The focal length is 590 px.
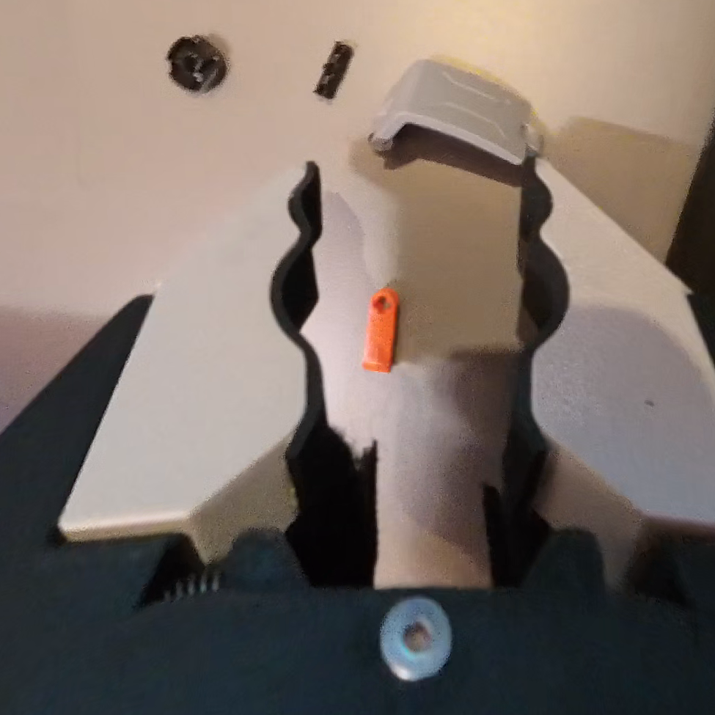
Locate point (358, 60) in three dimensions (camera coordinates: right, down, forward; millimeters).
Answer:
(1, -85, 155)

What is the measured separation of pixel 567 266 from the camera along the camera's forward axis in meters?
0.093

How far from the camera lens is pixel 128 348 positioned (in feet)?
0.288

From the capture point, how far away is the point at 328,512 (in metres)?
0.193

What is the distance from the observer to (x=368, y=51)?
0.154 metres

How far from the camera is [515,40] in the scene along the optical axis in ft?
0.472

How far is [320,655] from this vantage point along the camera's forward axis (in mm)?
55

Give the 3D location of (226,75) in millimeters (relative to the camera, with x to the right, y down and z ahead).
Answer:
(-38, -84, 164)

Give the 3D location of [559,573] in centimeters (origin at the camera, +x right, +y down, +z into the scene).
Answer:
(2.0, 2.0, 6.1)

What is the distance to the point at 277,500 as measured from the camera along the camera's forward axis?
77 mm

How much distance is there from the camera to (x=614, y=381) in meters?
0.076

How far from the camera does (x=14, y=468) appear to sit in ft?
0.248
